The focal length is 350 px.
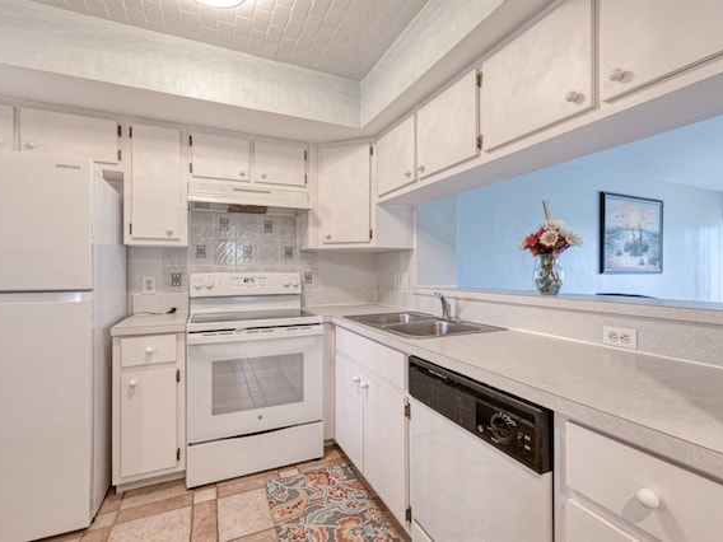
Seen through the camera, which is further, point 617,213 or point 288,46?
point 617,213

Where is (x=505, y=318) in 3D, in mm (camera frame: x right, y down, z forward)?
(704, 233, 1680)

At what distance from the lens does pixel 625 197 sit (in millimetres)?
3865

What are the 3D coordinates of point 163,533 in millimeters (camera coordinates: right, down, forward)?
(-906, 1207, 1621)

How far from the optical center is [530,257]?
3141mm

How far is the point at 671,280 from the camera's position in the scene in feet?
14.3

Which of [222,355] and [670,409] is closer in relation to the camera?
[670,409]

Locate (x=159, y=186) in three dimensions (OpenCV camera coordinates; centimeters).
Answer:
(-124, -52, 219)

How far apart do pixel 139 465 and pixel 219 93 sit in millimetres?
2059

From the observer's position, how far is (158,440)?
1.90 meters

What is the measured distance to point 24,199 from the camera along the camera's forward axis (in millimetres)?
1528

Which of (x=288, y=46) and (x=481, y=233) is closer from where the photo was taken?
(x=288, y=46)

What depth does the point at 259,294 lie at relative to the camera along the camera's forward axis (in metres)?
2.55

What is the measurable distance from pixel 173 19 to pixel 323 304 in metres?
1.97

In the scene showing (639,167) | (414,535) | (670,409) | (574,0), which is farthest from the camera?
(639,167)

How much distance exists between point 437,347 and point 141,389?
1595 mm

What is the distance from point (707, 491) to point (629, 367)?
0.51 metres

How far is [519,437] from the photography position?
89 cm

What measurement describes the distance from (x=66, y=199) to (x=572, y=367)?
83.1 inches

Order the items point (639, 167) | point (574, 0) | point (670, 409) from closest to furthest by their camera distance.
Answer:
point (670, 409) < point (574, 0) < point (639, 167)

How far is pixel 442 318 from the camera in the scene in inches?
80.2

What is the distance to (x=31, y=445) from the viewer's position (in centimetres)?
154

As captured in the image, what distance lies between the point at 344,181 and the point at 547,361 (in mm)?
1851
